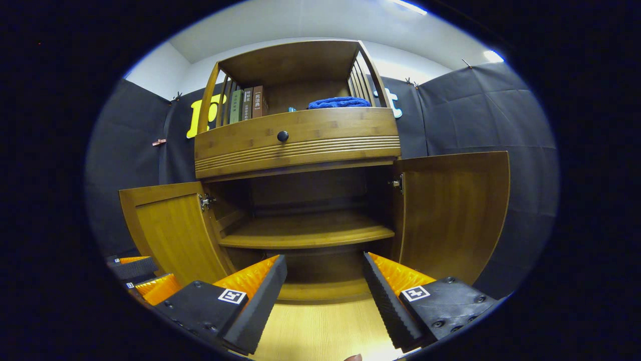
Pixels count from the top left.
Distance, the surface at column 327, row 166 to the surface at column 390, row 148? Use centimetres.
16.3
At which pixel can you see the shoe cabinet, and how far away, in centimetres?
column 295, row 135, 34.7 cm
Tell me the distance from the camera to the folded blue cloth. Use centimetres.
42.8
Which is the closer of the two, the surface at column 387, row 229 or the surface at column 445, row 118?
surface at column 387, row 229
